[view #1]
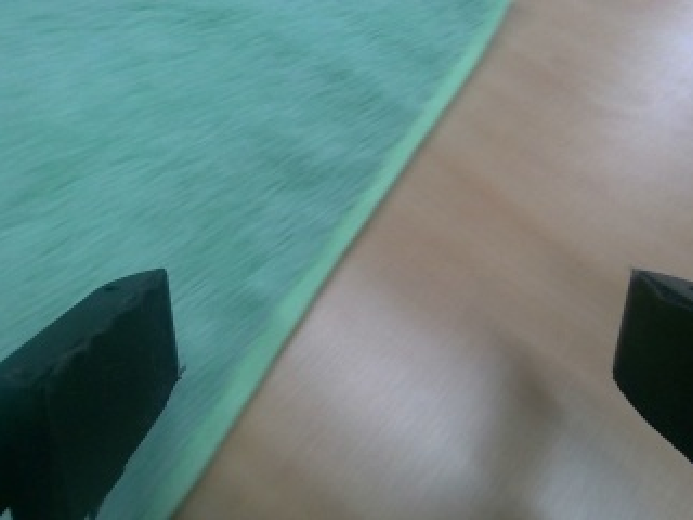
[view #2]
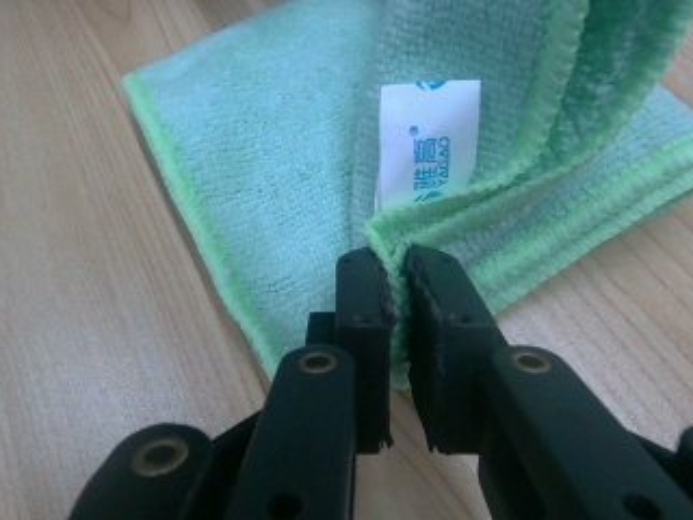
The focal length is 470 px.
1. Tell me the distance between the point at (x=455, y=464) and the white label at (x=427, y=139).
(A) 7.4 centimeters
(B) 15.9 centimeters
A
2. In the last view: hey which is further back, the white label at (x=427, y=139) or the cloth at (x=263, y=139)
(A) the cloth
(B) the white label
A
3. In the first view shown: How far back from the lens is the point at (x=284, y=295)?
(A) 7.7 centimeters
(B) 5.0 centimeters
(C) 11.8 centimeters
C
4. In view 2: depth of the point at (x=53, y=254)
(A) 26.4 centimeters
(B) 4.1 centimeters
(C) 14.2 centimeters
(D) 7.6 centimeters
C
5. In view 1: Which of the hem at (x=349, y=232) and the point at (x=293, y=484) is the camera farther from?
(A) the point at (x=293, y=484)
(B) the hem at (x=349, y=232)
B
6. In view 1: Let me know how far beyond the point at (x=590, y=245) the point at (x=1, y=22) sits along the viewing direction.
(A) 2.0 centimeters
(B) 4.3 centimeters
A
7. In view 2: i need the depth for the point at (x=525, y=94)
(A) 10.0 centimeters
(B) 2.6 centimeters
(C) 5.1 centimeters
A
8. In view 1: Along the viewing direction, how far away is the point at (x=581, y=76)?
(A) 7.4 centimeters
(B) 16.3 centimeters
B
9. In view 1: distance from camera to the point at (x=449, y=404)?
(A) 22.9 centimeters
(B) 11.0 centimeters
B
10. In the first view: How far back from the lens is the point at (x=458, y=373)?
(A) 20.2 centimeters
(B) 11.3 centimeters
B
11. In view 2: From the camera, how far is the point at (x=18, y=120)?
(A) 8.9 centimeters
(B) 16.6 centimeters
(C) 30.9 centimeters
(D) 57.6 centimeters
B
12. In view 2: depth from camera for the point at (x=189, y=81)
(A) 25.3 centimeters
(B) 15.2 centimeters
B
